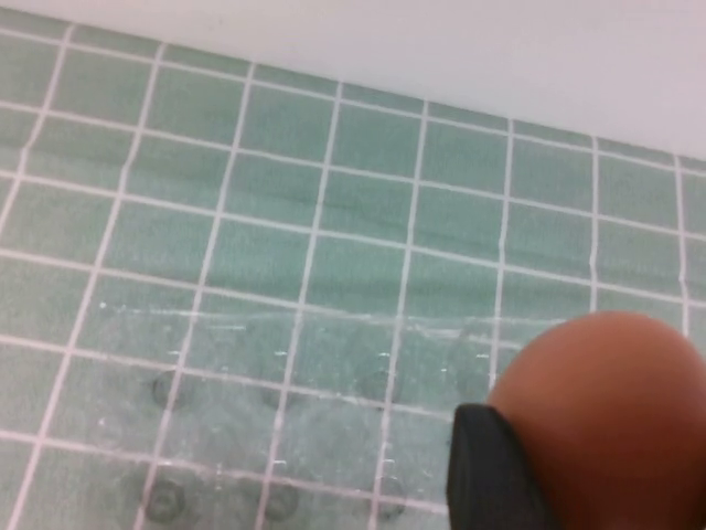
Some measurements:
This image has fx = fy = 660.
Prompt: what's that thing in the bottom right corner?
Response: it's a smooth, rounded brown object that looks like an egg, next to a dark gripper finger.

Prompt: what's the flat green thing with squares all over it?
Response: a gridded mat or cloth

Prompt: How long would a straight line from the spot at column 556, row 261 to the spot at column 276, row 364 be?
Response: Approx. 16.0 cm

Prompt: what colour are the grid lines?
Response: the grid lines are a pale white.

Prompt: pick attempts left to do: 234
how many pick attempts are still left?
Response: 234 pick attempts

